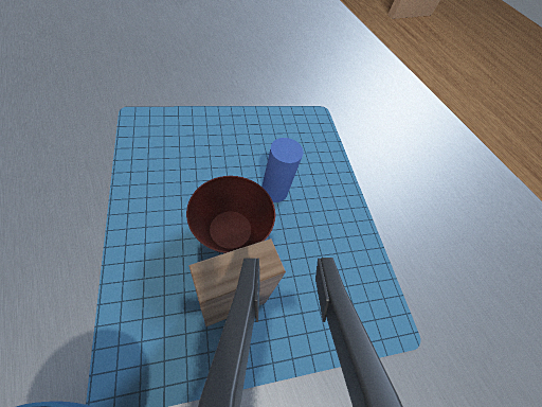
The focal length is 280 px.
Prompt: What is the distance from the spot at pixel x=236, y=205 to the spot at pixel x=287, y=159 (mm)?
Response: 94 mm

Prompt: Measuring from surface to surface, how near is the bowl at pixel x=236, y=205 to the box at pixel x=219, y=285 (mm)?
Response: 19 mm

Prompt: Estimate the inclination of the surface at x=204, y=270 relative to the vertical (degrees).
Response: 90°

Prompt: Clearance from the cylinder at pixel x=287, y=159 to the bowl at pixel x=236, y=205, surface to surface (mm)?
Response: 19 mm

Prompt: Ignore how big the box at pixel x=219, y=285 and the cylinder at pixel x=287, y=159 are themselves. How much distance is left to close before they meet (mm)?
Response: 110 mm

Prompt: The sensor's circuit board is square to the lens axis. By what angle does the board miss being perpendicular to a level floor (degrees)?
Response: 58°

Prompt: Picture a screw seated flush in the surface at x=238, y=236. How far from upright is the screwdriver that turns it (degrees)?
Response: 0°

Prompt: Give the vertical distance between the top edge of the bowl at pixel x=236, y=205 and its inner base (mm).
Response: 47 mm

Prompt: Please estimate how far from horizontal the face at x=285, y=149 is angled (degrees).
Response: 0°

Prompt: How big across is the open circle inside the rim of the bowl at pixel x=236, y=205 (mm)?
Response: 96 mm

